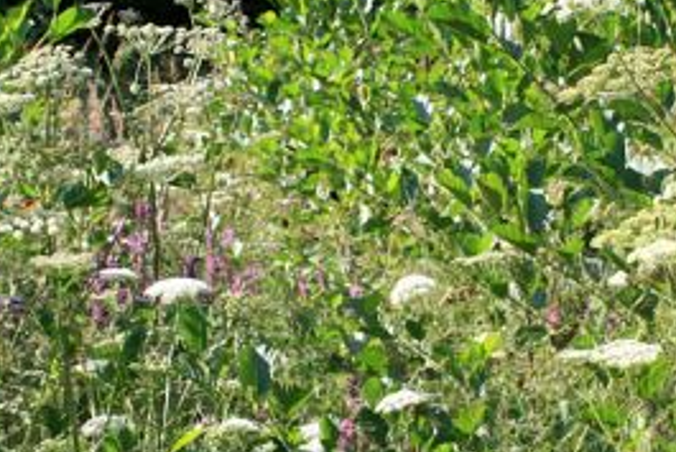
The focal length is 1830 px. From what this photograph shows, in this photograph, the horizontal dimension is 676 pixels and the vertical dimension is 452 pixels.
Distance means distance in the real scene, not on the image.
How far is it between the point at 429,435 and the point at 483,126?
3.64 feet

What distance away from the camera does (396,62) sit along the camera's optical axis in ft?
17.9

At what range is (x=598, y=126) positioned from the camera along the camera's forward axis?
337 cm

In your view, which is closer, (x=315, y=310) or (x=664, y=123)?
(x=664, y=123)

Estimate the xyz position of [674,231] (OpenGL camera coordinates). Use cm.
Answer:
(53, -1, -288)

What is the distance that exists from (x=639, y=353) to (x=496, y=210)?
75 centimetres

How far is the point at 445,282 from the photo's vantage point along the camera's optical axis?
4.15 m

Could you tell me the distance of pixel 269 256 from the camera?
14.9ft

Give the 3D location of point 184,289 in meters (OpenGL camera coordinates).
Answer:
(-0.25, -0.10, -2.98)

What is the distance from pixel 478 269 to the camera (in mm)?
3700

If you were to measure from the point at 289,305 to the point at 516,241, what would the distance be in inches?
22.8

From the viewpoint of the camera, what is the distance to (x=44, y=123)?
151 inches

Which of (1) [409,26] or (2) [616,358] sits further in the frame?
(1) [409,26]

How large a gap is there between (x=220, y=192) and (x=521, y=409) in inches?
48.6

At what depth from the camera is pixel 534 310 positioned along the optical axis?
3567mm

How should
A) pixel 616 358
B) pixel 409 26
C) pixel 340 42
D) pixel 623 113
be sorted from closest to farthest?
pixel 616 358 → pixel 623 113 → pixel 409 26 → pixel 340 42

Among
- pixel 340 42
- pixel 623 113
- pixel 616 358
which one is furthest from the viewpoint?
pixel 340 42

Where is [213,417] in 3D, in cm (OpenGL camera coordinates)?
(-24, -36, -348)

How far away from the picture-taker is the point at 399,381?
10.9 feet

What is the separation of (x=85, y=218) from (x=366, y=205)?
2.76ft

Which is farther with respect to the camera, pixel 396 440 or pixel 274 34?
pixel 274 34

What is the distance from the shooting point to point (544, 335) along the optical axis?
3457 mm

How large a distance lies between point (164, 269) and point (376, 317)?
45.5 inches
